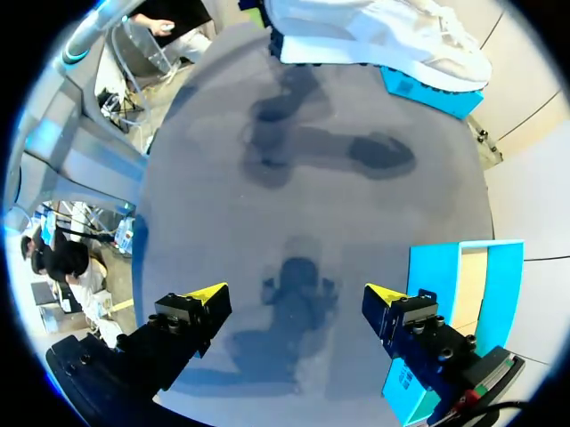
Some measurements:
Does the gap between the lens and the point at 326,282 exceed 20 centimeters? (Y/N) Y
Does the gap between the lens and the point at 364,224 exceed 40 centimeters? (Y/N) N
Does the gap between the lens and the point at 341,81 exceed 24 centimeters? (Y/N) Y
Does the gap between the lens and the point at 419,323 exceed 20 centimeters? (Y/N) N
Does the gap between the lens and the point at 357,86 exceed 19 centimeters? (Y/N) Y
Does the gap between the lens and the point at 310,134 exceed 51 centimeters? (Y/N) N
